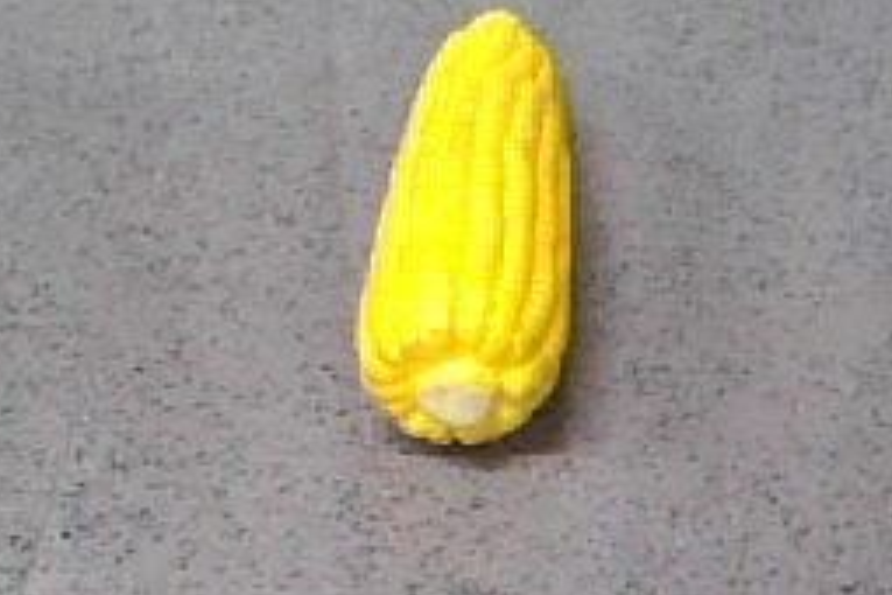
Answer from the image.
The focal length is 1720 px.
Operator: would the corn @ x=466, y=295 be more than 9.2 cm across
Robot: No
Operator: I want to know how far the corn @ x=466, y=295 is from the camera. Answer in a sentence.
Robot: The corn @ x=466, y=295 has a depth from the camera of 40.6 cm.
